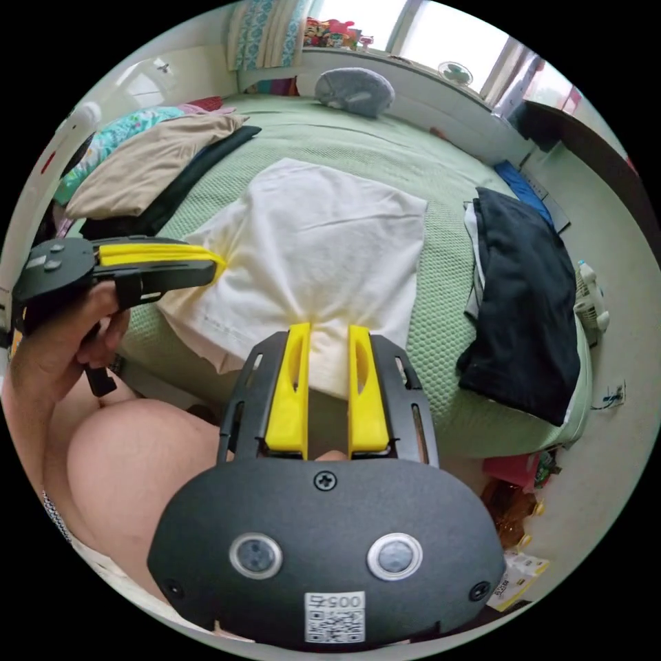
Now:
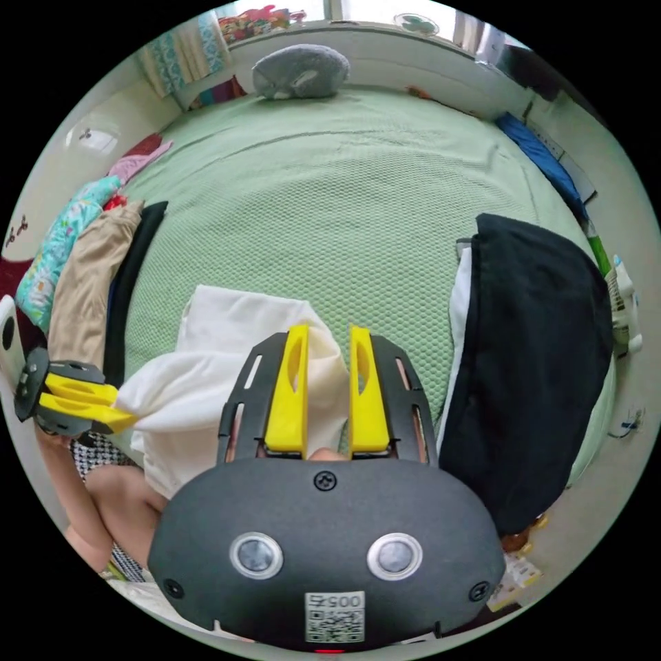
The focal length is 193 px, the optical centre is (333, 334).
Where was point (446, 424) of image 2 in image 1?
[481, 265]
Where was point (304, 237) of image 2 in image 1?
[377, 172]
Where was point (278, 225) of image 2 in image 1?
[359, 163]
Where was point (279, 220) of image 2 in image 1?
[359, 162]
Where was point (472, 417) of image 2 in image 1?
[496, 253]
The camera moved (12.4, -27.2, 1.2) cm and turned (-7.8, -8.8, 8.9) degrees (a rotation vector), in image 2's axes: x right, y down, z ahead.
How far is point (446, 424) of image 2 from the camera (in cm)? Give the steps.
In image 1: (481, 265)
Lens distortion: too large to triangulate
Depth by eye ≈ 17.2 cm
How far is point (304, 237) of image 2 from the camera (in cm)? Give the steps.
In image 1: (377, 172)
Lens distortion: too large to triangulate
Depth by eye ≈ 25.2 cm
